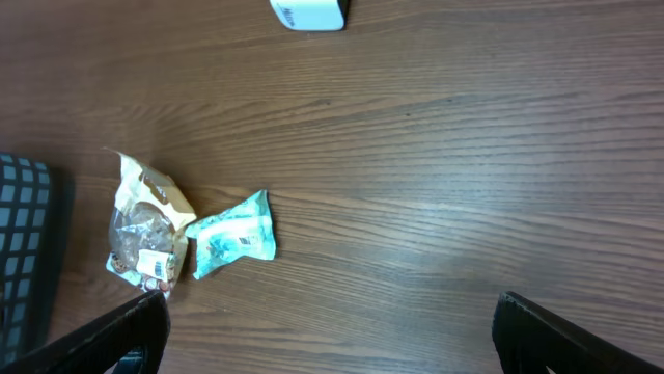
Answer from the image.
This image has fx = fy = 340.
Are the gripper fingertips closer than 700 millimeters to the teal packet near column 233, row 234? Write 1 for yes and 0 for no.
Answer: 1
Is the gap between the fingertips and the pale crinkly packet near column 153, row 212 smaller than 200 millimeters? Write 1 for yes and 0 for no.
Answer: 0
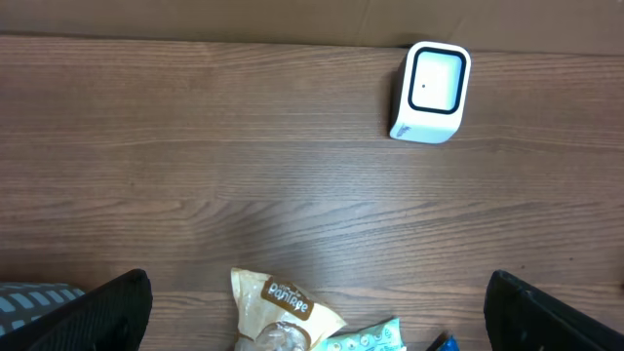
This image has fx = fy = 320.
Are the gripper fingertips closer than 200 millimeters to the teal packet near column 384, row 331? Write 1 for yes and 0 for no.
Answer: 0
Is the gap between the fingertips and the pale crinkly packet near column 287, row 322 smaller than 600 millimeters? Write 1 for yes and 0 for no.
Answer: 1
